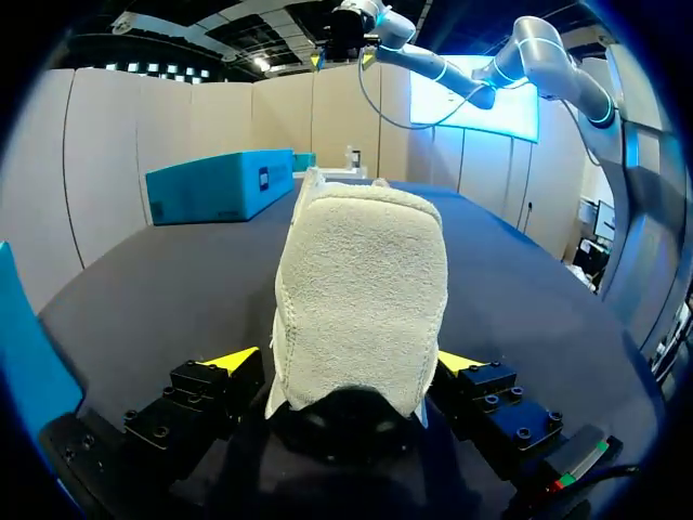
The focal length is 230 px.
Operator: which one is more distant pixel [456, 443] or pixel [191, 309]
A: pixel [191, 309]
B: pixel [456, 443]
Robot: A
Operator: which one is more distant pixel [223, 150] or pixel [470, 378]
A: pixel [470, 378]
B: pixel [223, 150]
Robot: B
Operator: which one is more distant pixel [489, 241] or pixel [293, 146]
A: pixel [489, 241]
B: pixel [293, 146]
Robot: B
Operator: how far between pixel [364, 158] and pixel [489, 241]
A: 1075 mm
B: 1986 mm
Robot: B
